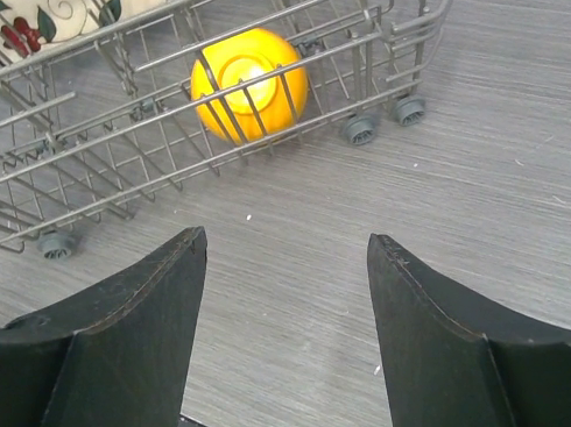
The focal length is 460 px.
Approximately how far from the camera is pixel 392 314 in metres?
0.112

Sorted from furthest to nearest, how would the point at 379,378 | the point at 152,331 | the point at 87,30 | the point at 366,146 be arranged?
the point at 87,30 → the point at 366,146 → the point at 379,378 → the point at 152,331

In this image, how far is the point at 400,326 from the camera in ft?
0.342

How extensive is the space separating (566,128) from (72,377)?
0.478 m

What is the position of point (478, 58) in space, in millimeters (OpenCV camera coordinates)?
(202, -162, 463)

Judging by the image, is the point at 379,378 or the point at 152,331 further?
the point at 379,378

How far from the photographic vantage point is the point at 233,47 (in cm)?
38.0

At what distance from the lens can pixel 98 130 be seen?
52.4 centimetres

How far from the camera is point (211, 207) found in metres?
0.470

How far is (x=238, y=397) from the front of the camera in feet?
1.341

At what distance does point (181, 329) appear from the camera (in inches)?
4.80

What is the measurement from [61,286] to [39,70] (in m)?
0.272

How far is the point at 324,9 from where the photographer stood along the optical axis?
20.22 inches

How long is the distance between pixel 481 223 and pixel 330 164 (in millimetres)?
153

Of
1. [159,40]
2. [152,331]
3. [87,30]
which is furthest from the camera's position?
[159,40]

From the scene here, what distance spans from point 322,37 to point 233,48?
13.7 cm

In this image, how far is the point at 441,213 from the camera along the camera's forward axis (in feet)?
1.387

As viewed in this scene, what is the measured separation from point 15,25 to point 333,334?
46.0cm

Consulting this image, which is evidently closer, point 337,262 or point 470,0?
point 337,262

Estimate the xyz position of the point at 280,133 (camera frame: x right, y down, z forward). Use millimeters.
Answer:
(-4, -71, 400)

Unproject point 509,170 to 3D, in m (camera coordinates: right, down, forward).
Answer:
(0.211, -0.041, 0.422)

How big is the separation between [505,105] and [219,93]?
11.47 inches

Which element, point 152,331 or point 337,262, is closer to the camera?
point 152,331
